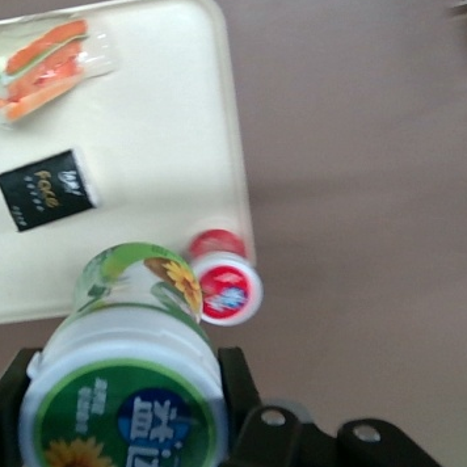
For my lab report, what is the width of the black packet near (45, 192)? 72 mm.
Compute the depth of the black packet near (45, 192) in camera coordinates. 426 mm.
